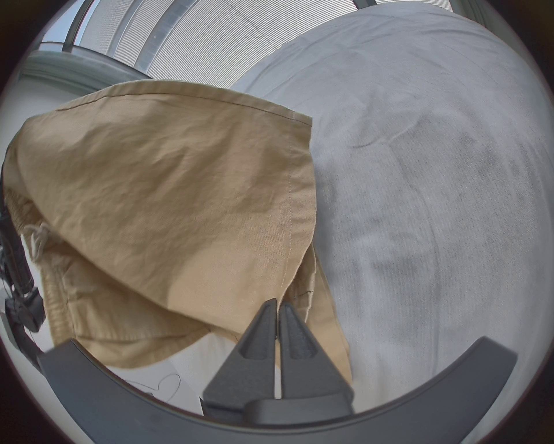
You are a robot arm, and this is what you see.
[request] I'd like to know which is nearer the camera: the spot at 312,318 or the spot at 336,179.
[reply] spot at 312,318
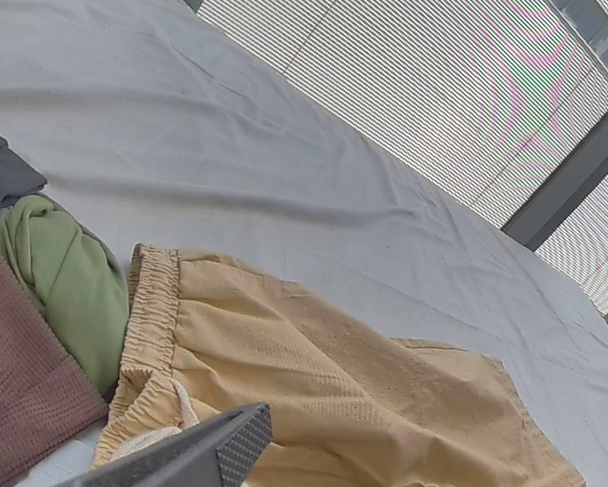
[request] I'd like to know which is nearer the camera: the spot at 222,121 or the spot at 450,50.
[reply] spot at 222,121
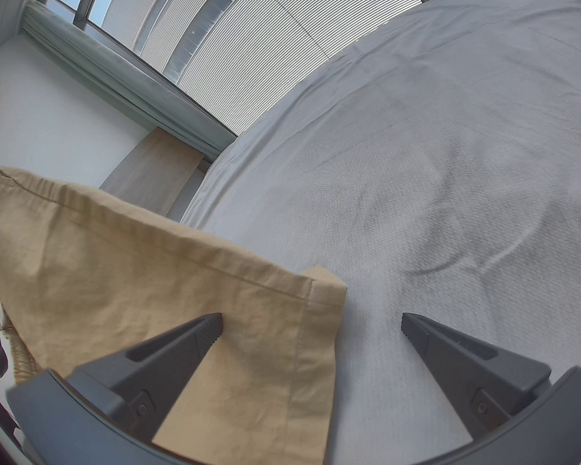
[request] I'd like to know which is nearer the camera: the spot at 175,152 or the spot at 456,274.
[reply] spot at 456,274
